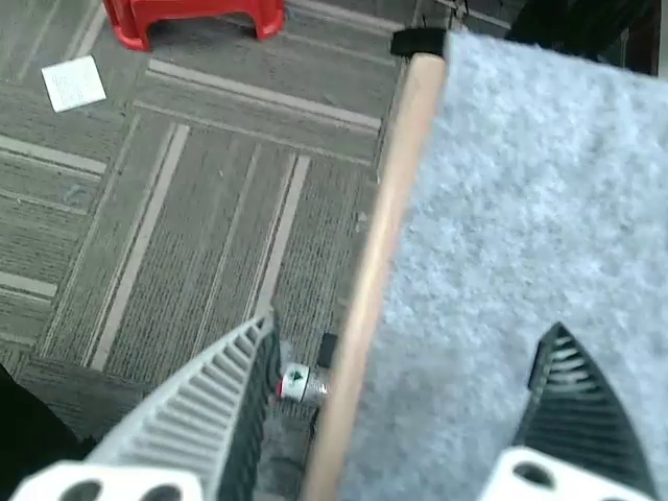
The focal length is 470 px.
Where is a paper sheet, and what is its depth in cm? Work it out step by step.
Pixel: (73, 84)
Endpoints: (47, 91), (100, 76)
Size in the image = √((100 - 47)² + (91 - 76)²) = 55 px
Actual size ≈ 10.5 cm
Depth = focal length × actual size / size in the image = 470 × 10.5 / 55 = 89.7 cm
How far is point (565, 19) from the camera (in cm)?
88.8
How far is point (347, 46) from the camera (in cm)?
100.9
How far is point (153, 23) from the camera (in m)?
0.98
